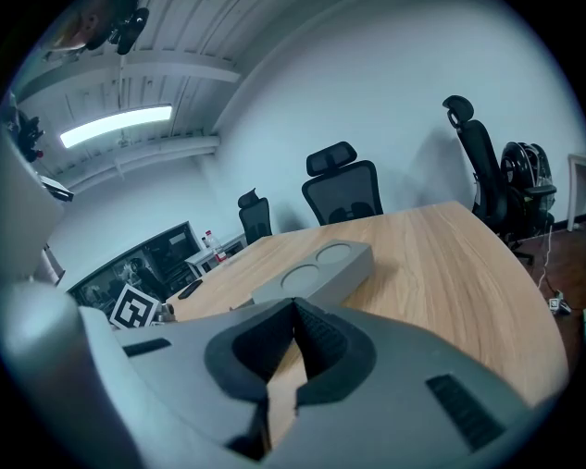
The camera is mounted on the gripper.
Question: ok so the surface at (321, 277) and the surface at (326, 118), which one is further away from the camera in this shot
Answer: the surface at (326, 118)

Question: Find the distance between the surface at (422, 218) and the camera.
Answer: 362 millimetres

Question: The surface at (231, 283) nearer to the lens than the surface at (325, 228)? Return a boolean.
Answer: true

